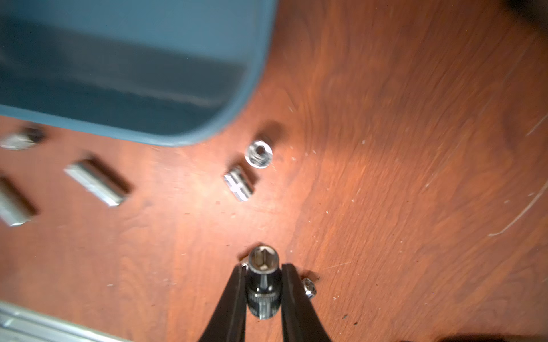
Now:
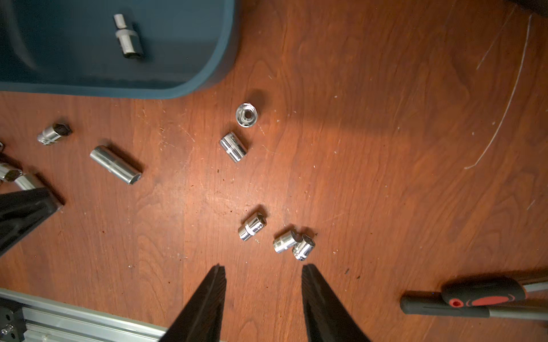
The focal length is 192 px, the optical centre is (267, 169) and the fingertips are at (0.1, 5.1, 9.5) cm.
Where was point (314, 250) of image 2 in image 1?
[313, 293]
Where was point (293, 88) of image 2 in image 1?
[315, 125]
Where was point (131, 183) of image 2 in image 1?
[116, 205]
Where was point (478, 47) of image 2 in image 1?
[534, 111]
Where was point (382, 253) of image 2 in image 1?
[384, 304]
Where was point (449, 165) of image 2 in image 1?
[472, 230]
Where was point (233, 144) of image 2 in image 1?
[240, 182]
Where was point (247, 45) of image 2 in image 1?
[268, 69]
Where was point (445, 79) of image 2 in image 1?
[490, 141]
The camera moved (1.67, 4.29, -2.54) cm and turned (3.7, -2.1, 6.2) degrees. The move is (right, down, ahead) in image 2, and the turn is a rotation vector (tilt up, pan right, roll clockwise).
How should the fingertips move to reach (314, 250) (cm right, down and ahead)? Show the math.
In image 1: (313, 293)
Lens distortion: small
Corrected for the turn = (313, 293) rotated by (-3.7, 2.1, -6.2) degrees = (337, 306)
Shift in y = 306 − 250 = 56 px
Pixels from centre = 306 − 169 = 137 px
Depth = (focal length × move down − pixels from centre × move ahead) ÷ shift = (192 × 4.29 − 137 × (-2.54)) ÷ 56 = (823.68 − (-347.98)) ÷ 56 = 1171.66 ÷ 56 = 20.9 cm
Right of the camera ≈ 5.1 cm
Down from the camera ≈ 8.3 cm
From the fingertips = (right, down, depth) − fingertips = (5.1, 8.3, 20.9) − (0.1, 5.1, 9.5) = (5.0, 3.2, 11.4) cm
If I closed now, would that point be between the fingertips? no
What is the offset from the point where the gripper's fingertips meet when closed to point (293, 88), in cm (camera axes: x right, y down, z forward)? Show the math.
In image 1: (315, 125)
Lens distortion: small
Corrected for the turn = (315, 125) rotated by (-3.7, 2.1, -6.2) degrees = (317, 132)
Shift in y = 132 − 88 = 44 px
Pixels from centre = 132 − 169 = -37 px
Depth = (focal length × move down − pixels from centre × move ahead) ÷ shift = (192 × 4.29 − (-37) × (-2.54)) ÷ 44 = (823.68 − 93.98) ÷ 44 = 729.7 ÷ 44 = 16.6 cm
Right of the camera ≈ 2.3 cm
Down from the camera ≈ -6.5 cm
From the fingertips = (right, down, depth) − fingertips = (2.3, -6.5, 16.6) − (0.1, 5.1, 9.5) = (2.2, -11.6, 7.1) cm
If I closed now, would that point be between the fingertips? no
